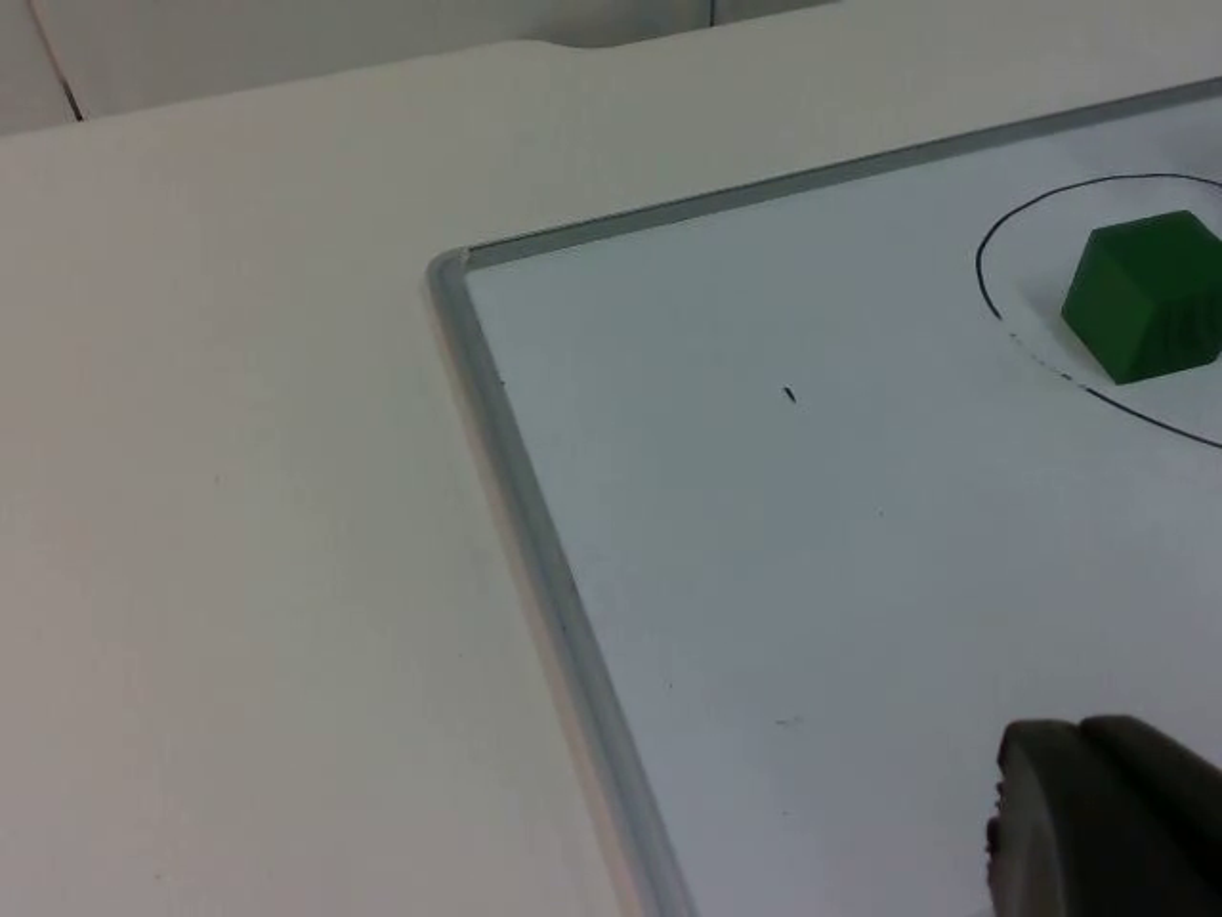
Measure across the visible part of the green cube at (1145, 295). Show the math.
Physical span ≈ 6.7 cm
Edge pixels: (1129, 221), (1162, 373)
Span in pixels = √((1162 - 1129)² + (373 - 221)²) = 156 px
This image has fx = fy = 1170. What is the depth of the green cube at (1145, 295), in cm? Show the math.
Distance = focal length × physical span / span in pixels = 1170 × 6.7 / 156 = 50.2 cm
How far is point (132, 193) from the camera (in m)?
0.636
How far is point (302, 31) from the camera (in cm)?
70.8
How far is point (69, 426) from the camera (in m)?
0.522
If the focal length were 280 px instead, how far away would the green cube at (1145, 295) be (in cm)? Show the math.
Distance = focal length × physical span / span in pixels = 280 × 6.7 / 156 = 12.0 cm
